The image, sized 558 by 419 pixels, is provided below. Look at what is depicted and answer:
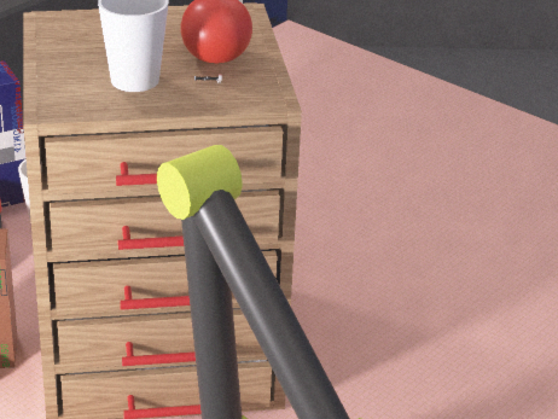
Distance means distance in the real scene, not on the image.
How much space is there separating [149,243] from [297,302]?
17.64 inches

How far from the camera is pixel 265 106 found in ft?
4.595

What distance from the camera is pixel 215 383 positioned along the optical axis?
134.9 centimetres

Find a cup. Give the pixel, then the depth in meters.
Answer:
[134,35], 1.371 meters

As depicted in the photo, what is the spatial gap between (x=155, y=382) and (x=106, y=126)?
13.76 inches

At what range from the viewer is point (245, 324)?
5.016 ft

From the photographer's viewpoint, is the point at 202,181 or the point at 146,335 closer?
the point at 202,181

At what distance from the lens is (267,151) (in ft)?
4.601

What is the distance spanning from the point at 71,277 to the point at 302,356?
0.339 meters

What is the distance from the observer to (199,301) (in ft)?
4.291

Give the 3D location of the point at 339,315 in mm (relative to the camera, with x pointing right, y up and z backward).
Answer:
(82, -144, -1788)

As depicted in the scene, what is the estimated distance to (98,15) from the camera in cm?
157.3

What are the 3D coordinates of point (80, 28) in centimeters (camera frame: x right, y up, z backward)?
(-23.4, 21.4, -154.2)

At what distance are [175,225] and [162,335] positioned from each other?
6.06 inches

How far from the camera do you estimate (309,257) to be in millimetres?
1897

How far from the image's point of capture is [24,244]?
1895 mm
